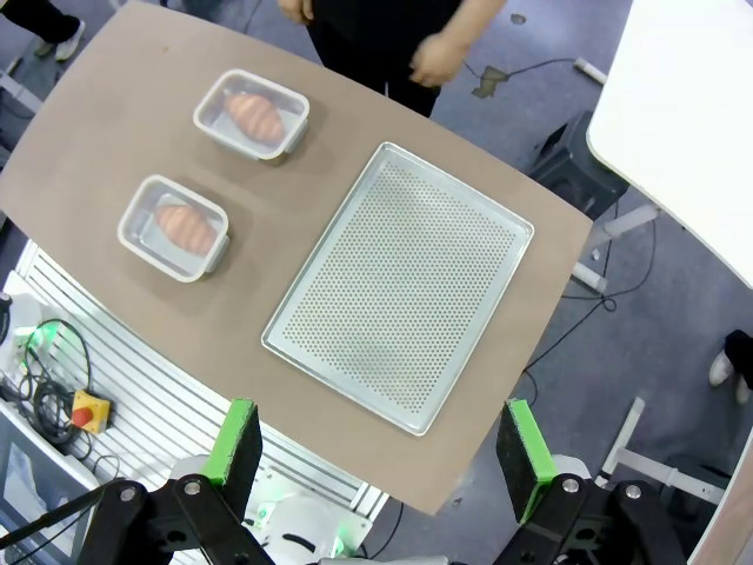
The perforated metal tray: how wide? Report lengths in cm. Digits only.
30.7
